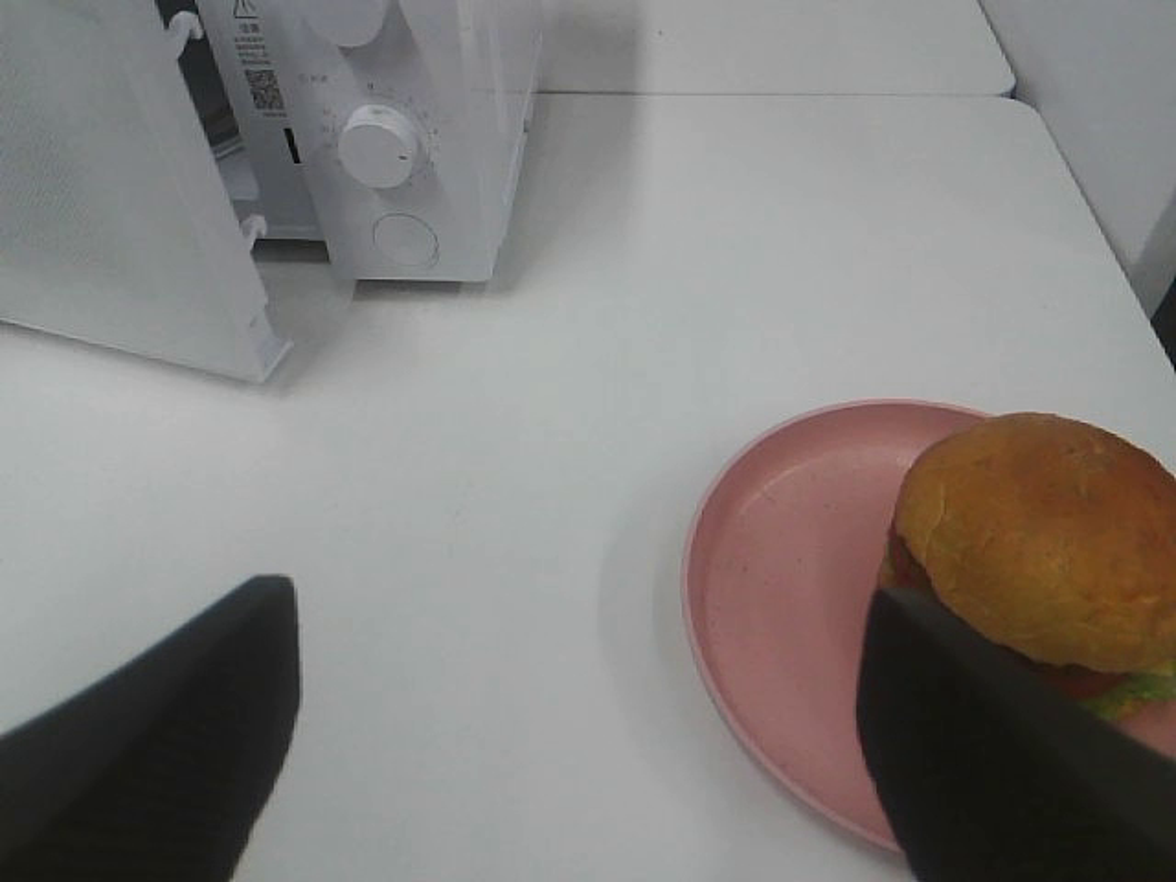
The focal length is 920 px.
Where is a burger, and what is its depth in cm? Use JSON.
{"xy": [1040, 535], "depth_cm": 28.1}
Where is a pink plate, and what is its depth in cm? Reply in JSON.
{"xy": [789, 550], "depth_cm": 40.0}
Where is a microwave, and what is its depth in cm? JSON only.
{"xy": [397, 131], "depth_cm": 44.4}
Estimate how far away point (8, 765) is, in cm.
7.2
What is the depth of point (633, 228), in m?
0.574
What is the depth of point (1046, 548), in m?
0.279
